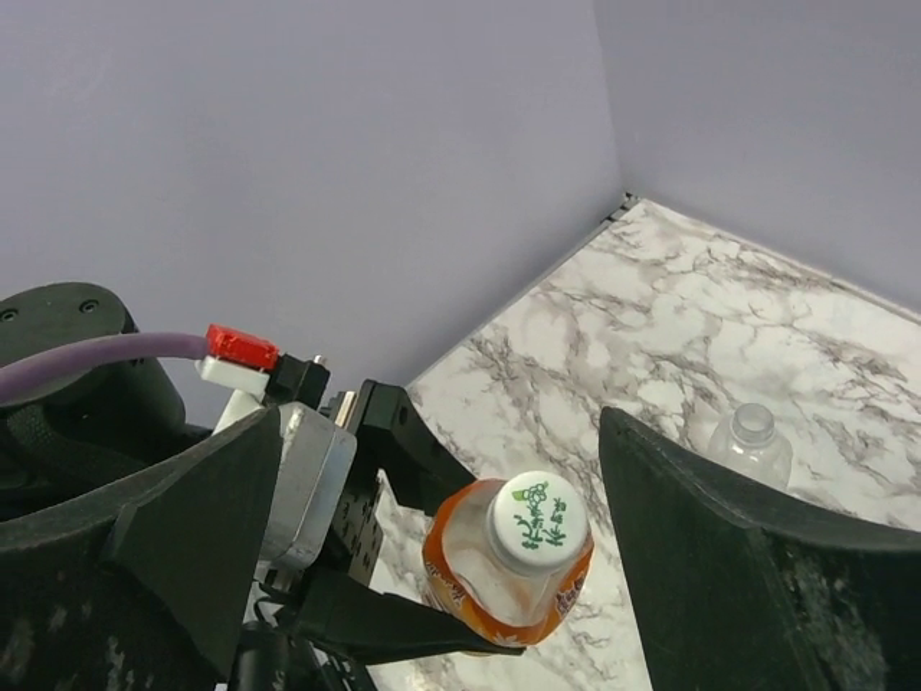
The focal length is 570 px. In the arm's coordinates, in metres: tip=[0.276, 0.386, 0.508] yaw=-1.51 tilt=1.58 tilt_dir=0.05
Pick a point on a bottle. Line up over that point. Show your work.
Bottle: pixel (507, 550)
Going straight down, the gripper lands at: (485, 489)
Error right in the picture ≈ 0.005 m
Error up in the picture ≈ -0.019 m
Picture right, in the arm's axes = (cos(yaw), sin(yaw)) = (cos(-1.51), sin(-1.51)) = (0.061, -0.998)
Picture up, in the arm's axes = (-sin(yaw), cos(yaw)) = (0.998, 0.061)
Move = error right * picture right + error up * picture up = 0.005 * (0.061, -0.998) + (-0.019) * (0.998, 0.061) = (-0.019, -0.006) m
Goal = tip + move = (0.276, 0.386) + (-0.019, -0.006) = (0.257, 0.380) m
Distance to move = sqrt((-0.019)^2 + (-0.006)^2) = 0.01992 m
Already lined up (within 0.02 m)? 0.01992 < 0.02, so yes
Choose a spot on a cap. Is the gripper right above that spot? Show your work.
Cap: pixel (538, 517)
Going straight down, the gripper lands at: (485, 489)
Error right in the picture ≈ 0.015 m
Error up in the picture ≈ -0.011 m
Picture right, in the arm's axes = (cos(yaw), sin(yaw)) = (cos(-1.51), sin(-1.51)) = (0.061, -0.998)
Picture up, in the arm's axes = (-sin(yaw), cos(yaw)) = (0.998, 0.061)
Move = error right * picture right + error up * picture up = 0.015 * (0.061, -0.998) + (-0.011) * (0.998, 0.061) = (-0.010, -0.016) m
Goal = tip + move = (0.276, 0.386) + (-0.010, -0.016) = (0.266, 0.370) m
Distance to move = sqrt((-0.010)^2 + (-0.016)^2) = 0.019 m
Lined up (within 0.02 m)? 0.019 < 0.02, so yes
